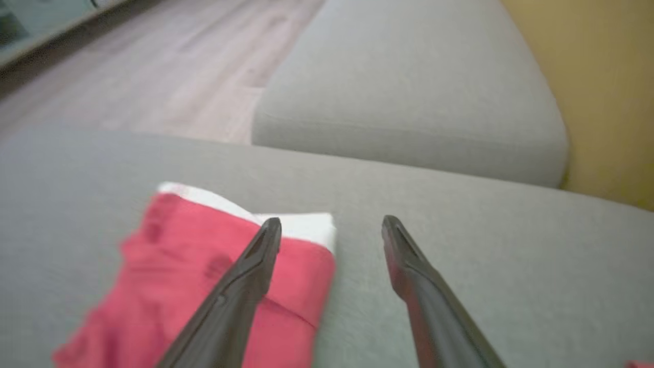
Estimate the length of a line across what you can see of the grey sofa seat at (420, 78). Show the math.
True span: about 49.6 cm
Edge pixels: (285, 59), (552, 97)
Span in pixels = sqrt((552 - 285)^2 + (97 - 59)^2) = 270 px
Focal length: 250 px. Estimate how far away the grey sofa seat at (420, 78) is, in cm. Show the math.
Distance = focal length * true span / span in pixels = 250 * 49.6 / 270 = 45.9 cm
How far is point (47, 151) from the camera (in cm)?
36.4
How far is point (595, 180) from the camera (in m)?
0.37
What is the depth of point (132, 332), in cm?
14.8
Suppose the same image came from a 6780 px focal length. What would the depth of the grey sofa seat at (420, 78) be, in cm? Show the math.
Distance = focal length * true span / span in pixels = 6780 * 49.6 / 270 = 1245.5 cm
